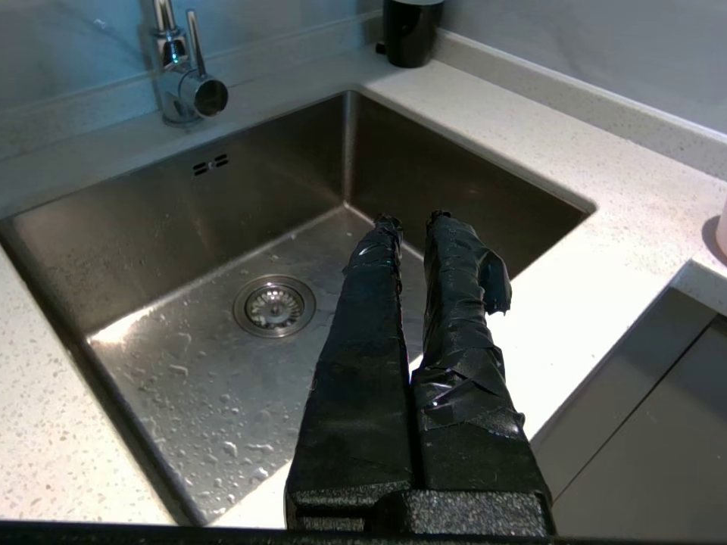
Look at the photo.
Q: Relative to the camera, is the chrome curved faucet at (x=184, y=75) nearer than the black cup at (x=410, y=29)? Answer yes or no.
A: Yes.
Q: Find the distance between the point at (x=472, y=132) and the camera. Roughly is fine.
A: About 64 cm.
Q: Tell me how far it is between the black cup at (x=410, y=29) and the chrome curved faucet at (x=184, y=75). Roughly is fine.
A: About 35 cm.
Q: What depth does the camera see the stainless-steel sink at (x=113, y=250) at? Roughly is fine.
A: About 58 cm.
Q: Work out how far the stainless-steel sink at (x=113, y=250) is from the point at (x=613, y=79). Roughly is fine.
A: About 65 cm.
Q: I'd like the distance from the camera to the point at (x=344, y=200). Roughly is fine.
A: About 84 cm.
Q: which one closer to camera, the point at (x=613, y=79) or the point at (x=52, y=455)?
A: The point at (x=52, y=455).
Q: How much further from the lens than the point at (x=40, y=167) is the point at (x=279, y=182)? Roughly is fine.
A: About 19 cm.
